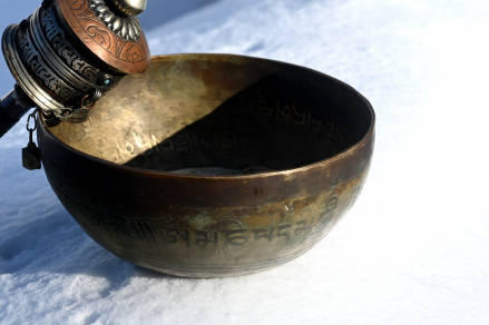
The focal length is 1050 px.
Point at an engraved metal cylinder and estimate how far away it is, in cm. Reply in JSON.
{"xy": [55, 66], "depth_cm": 54.3}
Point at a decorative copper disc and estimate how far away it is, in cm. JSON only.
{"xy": [97, 28], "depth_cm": 53.8}
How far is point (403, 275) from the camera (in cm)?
56.5
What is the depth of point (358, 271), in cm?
56.9
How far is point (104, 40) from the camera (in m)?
0.538
